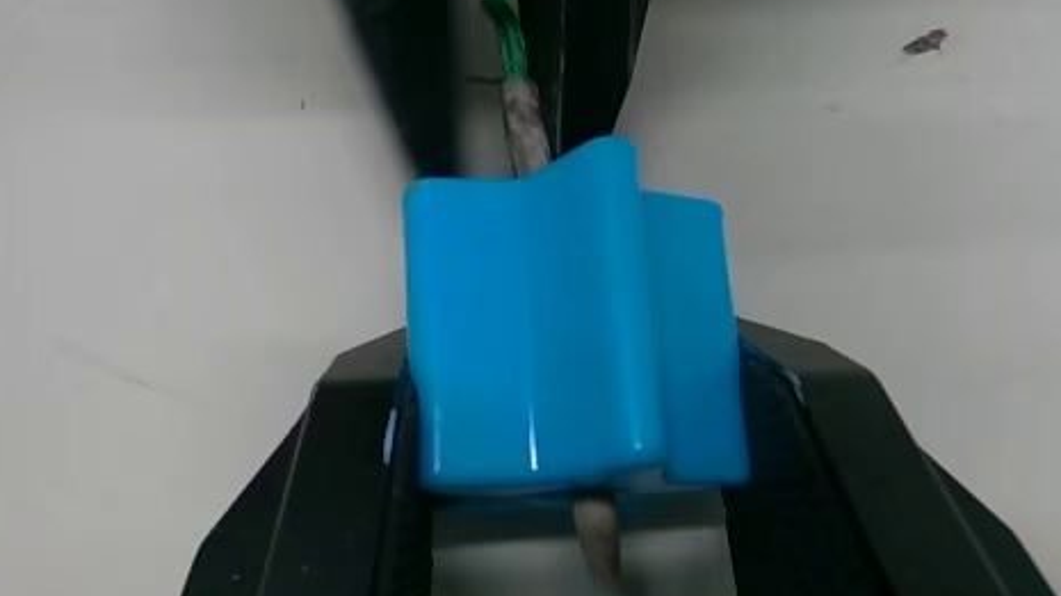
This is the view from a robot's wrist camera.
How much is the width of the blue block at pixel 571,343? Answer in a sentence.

A grasp on the blue block at pixel 571,343 requires a jaw opening of about 2.9 centimetres.

